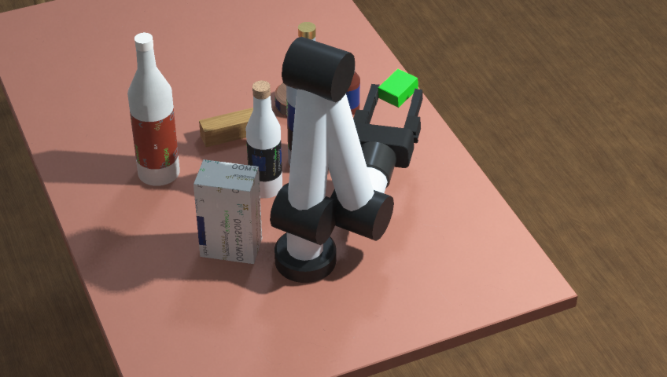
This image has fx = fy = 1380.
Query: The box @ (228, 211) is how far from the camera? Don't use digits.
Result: two hundred twenty-six centimetres
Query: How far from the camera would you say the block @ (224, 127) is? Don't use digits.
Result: two hundred fifty-five centimetres
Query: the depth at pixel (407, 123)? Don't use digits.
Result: two hundred forty centimetres
